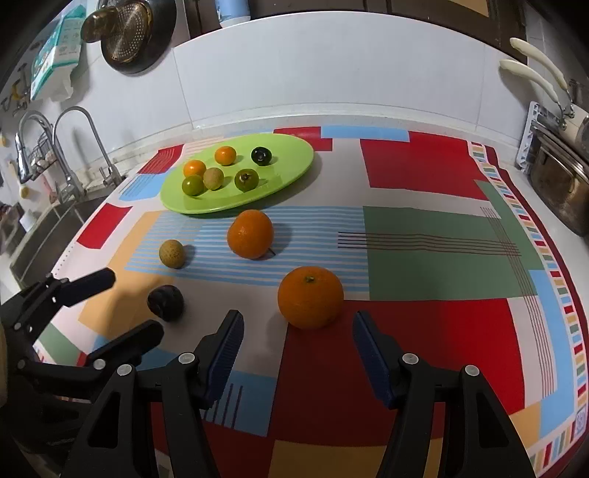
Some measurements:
Prompt: Teleop here, how wide is the orange fruit at x=309, y=292 so I can set the jaws?
Response: 1.6 in

Prompt: Tell me the distance from the viewpoint to the small yellow fruit at x=172, y=256.
Response: 7.1 in

Prompt: Which of the orange fruit at x=309, y=292 and the lime-green oval plate at x=291, y=152 is at the front, depth-wise?
Response: the orange fruit

